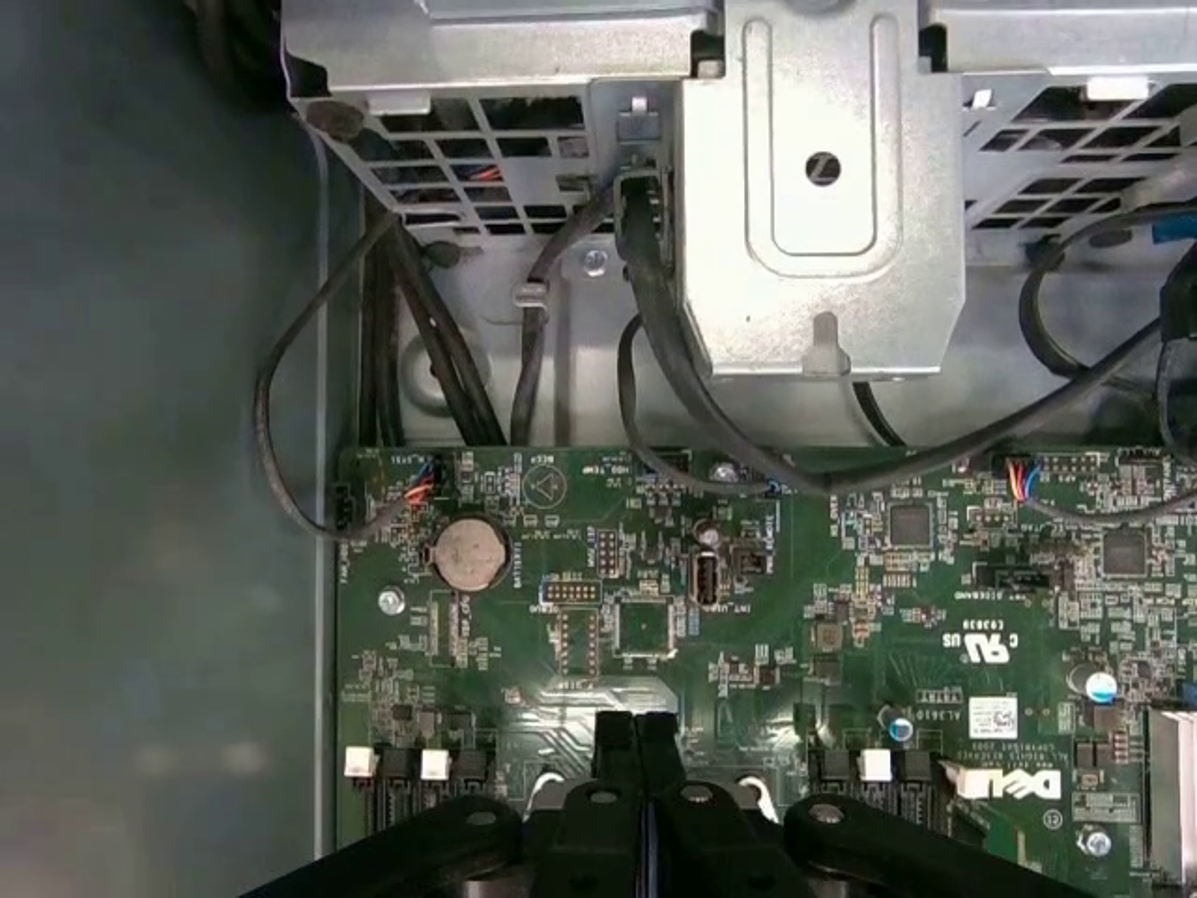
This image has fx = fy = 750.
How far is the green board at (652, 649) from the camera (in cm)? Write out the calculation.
Real size ≈ 23.5 cm
Endpoints: (337, 629), (1179, 685)
Apparent size = sqrt((1179 - 337)^2 + (685 - 629)^2) = 844 px
Distance from the camera = focal length * real size / apparent size = 750 * 23.5 / 844 = 20.9 cm
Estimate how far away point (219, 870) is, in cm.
15.9
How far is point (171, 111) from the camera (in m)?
0.140
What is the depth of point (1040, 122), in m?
0.148
